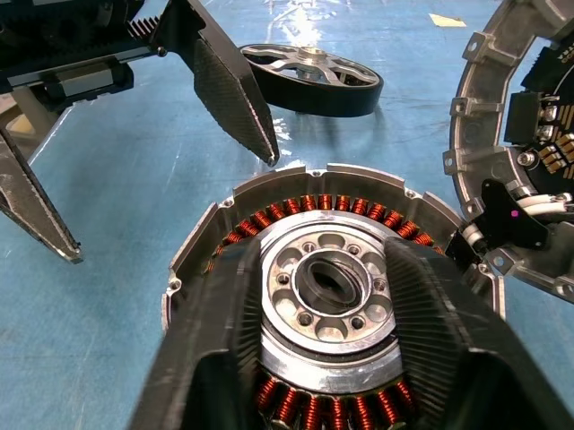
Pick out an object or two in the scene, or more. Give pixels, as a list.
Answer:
- black spoked wheel [309,80]

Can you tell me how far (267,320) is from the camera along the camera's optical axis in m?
0.09

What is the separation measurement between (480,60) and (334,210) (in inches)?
2.54

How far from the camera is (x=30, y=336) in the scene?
130mm

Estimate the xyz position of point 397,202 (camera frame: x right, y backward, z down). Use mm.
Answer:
(40, -123, -5)

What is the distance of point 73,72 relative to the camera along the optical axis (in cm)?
11.7

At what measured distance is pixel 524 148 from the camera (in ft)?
0.33

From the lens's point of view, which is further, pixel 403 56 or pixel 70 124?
pixel 403 56

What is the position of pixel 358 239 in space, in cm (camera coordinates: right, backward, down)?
(2.4, -11.2, 0.8)

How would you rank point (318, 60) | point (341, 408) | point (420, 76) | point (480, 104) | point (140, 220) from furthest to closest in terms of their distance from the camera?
point (420, 76)
point (318, 60)
point (140, 220)
point (480, 104)
point (341, 408)

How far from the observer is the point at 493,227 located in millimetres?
101

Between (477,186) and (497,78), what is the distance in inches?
1.29

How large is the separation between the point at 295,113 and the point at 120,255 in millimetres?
132

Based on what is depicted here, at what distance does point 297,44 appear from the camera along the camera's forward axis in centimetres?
28.3

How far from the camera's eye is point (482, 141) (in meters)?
0.11

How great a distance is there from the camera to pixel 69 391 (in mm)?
117

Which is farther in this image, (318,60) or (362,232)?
(318,60)

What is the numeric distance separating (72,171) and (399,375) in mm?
192
